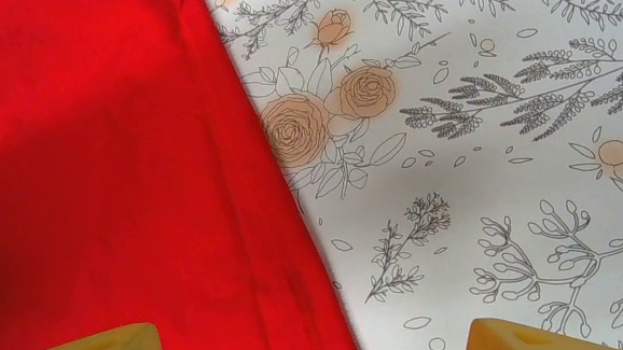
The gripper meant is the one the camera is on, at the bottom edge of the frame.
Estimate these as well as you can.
the red cloth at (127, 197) offset from gripper (L/R) (cm; use signs: + is right): -9.9
forward reach from the fingertips to the red cloth (cm): 13.5
